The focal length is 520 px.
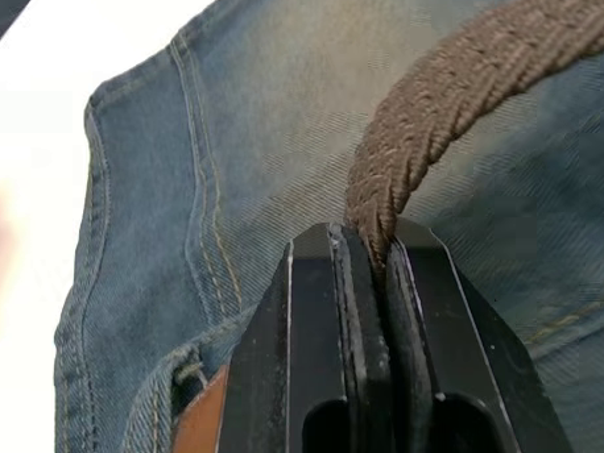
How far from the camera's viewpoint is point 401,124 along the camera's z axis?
0.076 meters

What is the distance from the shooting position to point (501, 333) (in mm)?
66

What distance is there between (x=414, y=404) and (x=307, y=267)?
0.023 m

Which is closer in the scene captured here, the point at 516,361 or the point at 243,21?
the point at 516,361

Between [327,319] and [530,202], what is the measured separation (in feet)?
0.187

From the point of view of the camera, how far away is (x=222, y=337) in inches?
5.29

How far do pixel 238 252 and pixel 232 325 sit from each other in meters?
0.023

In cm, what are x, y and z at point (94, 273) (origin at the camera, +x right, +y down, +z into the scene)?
(-8.1, 1.8, 20.8)

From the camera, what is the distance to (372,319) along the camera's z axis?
0.067 metres

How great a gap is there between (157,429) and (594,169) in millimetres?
102

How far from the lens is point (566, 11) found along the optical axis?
6.5cm

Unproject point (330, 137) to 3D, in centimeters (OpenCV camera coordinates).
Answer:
(0.9, -2.9, 16.4)

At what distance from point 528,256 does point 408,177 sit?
3.7cm

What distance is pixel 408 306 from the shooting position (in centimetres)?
6.7

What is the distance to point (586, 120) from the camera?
9.8 cm

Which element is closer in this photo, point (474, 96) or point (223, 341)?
point (474, 96)

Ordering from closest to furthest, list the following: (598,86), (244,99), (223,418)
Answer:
1. (223,418)
2. (598,86)
3. (244,99)

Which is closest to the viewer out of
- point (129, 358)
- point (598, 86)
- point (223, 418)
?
point (223, 418)

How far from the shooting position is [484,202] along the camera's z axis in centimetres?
10.4

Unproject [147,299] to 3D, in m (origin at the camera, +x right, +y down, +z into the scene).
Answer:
(-0.049, 0.023, 0.167)

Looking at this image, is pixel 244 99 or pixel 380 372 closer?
pixel 380 372

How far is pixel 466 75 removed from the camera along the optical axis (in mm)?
71

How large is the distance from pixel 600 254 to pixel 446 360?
5.5 cm
